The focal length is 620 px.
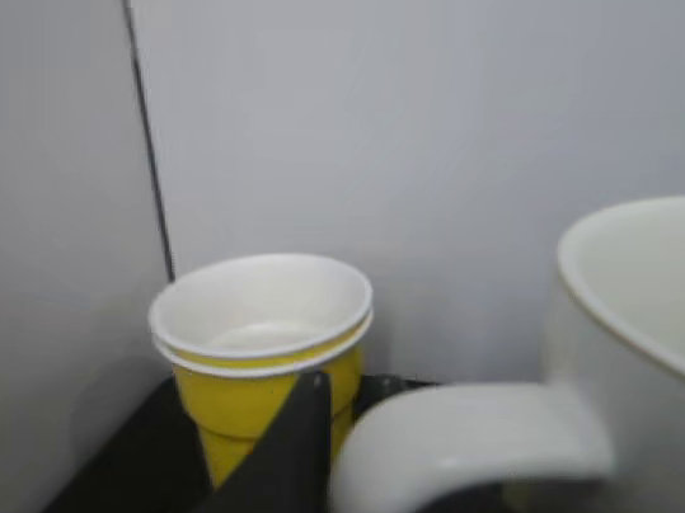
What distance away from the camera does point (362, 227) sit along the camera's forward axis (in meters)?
0.474

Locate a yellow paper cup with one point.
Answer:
[261,348]

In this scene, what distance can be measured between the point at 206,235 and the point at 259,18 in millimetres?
179

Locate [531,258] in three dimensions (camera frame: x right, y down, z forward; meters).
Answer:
(0.134, 0.001, 0.444)

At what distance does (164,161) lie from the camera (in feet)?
1.665

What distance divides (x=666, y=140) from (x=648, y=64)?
1.91 inches

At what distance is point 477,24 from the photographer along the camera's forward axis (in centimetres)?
40.1

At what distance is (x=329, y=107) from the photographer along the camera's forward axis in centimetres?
44.9

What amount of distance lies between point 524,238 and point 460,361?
0.112m

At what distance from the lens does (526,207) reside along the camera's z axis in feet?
1.420

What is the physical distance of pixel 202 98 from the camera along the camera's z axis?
47.8 centimetres

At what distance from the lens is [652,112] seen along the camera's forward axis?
392mm

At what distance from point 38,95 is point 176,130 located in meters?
0.121

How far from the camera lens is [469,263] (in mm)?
459

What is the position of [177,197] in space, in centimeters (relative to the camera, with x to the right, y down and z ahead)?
(-13.7, -4.9, 51.6)
